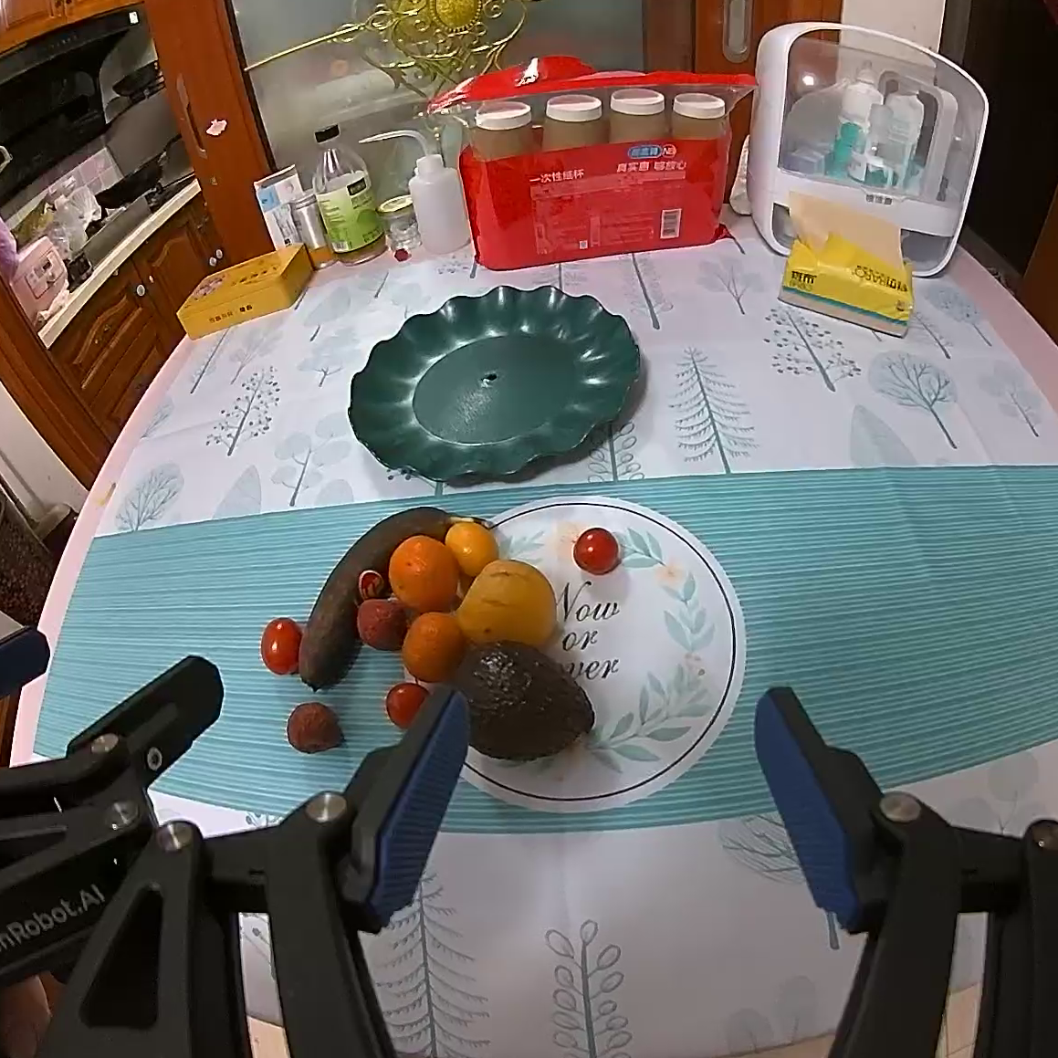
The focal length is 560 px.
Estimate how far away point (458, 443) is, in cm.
41.1
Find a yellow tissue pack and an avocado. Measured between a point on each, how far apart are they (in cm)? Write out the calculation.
Yellow tissue pack: at (844, 265), depth ≈ 46.1 cm
Avocado: at (529, 710), depth ≈ 25.2 cm
Gap in the image plane ≈ 44.2 cm
Depth gap = 46.1 − 25.2 = 20.9 cm
Straight-line distance = √(gap in the image plane² + depth gap²) = √(44.2² + 20.9²) = 48.9 cm
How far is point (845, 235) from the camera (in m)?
0.462
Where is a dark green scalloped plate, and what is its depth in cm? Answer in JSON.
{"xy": [499, 381], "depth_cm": 44.6}
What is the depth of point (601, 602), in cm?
33.8
